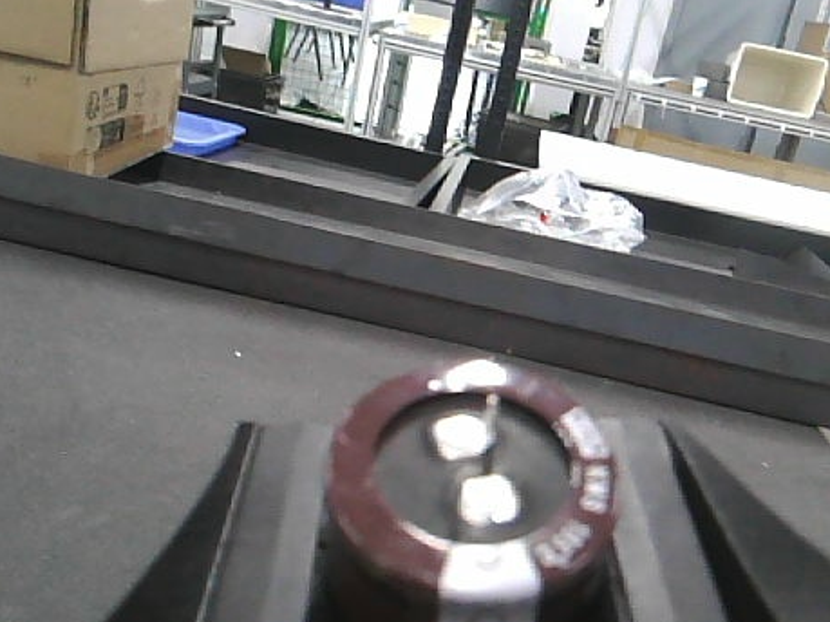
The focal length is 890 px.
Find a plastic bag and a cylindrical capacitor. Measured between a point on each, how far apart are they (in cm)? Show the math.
Plastic bag: at (539, 201), depth ≈ 148.2 cm
Cylindrical capacitor: at (471, 476), depth ≈ 9.1 cm
Difference in the image plane ≈ 17.0 cm
Depth difference = 148.2 − 9.1 = 139.1 cm
Total distance = √(difference in the image plane² + depth difference²) = √(17.0² + 139.1²) = 140.1 cm
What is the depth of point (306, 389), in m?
0.652
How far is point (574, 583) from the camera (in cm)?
8.5
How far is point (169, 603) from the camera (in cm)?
8.3
